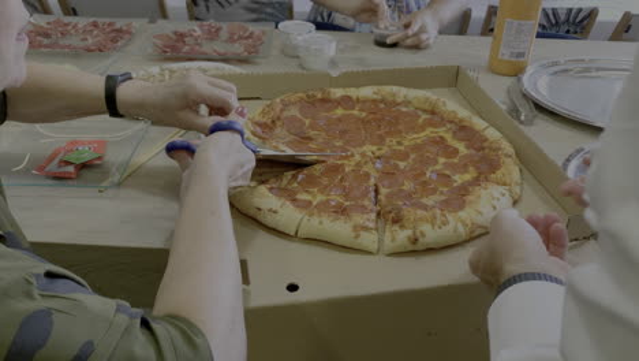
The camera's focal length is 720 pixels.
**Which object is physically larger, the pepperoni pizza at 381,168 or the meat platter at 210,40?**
the pepperoni pizza

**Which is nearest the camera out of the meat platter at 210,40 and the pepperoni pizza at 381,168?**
the pepperoni pizza

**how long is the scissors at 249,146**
around 25.2 centimeters

